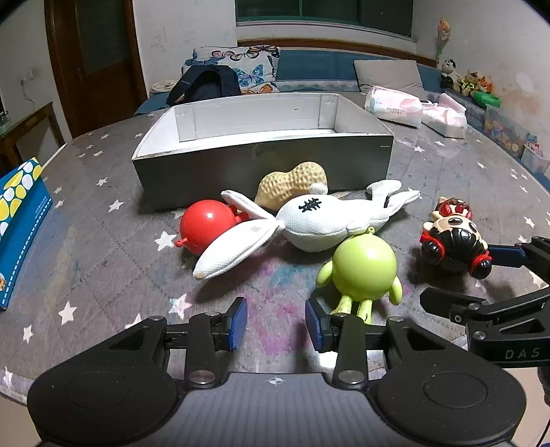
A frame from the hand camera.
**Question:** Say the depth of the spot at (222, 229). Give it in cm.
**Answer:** About 19.7 cm.

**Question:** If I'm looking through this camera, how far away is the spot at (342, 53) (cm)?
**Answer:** About 155.4 cm.

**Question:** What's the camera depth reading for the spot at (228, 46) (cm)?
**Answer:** About 150.9 cm.

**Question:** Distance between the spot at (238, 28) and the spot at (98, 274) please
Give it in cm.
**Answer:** About 244.1 cm.

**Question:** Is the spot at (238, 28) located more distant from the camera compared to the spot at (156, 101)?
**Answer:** Yes.

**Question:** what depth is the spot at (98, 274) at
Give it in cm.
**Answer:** About 20.8 cm.

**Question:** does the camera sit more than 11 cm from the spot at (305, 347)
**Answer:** Yes.

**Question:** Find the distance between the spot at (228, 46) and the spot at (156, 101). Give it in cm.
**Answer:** About 87.0 cm.

